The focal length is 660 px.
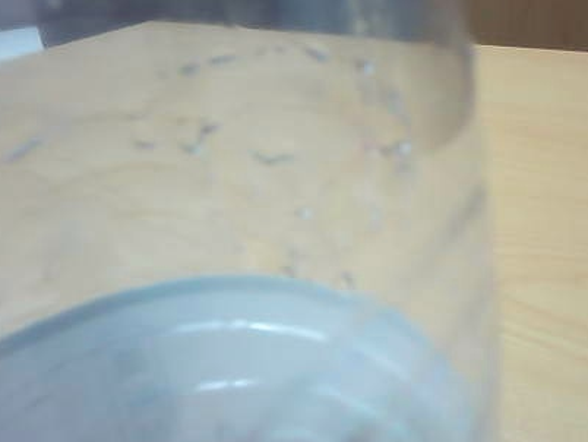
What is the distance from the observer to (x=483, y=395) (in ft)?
0.831

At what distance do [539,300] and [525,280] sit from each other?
1.9 cm

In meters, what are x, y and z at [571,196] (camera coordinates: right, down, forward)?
(0.171, -0.015, 0.401)

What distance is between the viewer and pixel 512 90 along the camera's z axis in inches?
23.89

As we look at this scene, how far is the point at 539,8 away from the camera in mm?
1231

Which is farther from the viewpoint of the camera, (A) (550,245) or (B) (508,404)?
(A) (550,245)

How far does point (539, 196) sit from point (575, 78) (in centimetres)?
27.6

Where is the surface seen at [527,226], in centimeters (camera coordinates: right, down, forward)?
(13.4, 0.3, 37.3)

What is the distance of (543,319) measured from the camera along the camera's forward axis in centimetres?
29.3

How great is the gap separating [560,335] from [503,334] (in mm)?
24

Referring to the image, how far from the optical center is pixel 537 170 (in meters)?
0.442

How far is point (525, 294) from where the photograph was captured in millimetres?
311

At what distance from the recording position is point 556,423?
23.5cm

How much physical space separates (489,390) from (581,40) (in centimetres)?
112.9

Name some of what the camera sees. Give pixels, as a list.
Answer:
- bottle [195,354]

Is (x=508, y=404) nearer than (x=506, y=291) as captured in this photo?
Yes

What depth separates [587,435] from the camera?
0.750ft
